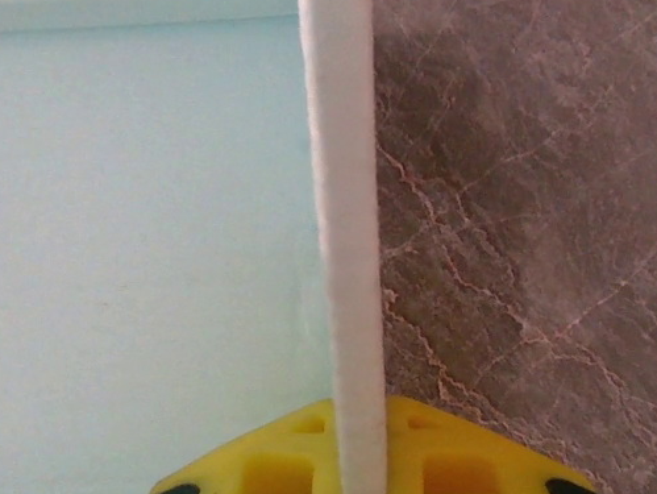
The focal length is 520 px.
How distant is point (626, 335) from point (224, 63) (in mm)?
89

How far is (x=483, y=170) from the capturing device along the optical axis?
8.9 centimetres

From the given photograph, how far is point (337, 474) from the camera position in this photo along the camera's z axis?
6.7cm

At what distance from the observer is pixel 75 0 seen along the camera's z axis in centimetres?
9.0

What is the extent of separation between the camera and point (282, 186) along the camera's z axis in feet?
0.31

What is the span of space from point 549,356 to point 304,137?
0.06m

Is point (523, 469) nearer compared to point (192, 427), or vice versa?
point (523, 469)

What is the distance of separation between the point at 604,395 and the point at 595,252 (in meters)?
0.03

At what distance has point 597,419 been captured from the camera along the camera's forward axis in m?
0.10

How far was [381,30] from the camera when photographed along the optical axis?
85mm

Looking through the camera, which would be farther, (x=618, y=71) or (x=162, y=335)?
(x=162, y=335)

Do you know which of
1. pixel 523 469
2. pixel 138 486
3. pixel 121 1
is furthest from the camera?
pixel 138 486

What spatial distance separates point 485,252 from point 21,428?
0.10 m

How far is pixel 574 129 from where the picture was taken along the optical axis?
85 millimetres

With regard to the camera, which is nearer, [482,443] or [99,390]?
[482,443]

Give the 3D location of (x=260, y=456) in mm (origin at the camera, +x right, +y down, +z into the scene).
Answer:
(-9, 29, 73)

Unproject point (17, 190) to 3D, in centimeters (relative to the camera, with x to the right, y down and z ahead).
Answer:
(-5.7, -1.0, 9.7)

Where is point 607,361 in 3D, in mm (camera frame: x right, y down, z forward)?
(53, 22, 95)

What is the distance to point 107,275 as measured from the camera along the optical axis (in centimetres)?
10.1

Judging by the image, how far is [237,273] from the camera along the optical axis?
0.326ft

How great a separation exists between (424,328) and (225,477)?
0.148 ft

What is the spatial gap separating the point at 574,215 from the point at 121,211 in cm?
8.2

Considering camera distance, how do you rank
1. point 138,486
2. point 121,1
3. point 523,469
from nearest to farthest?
point 523,469 → point 121,1 → point 138,486
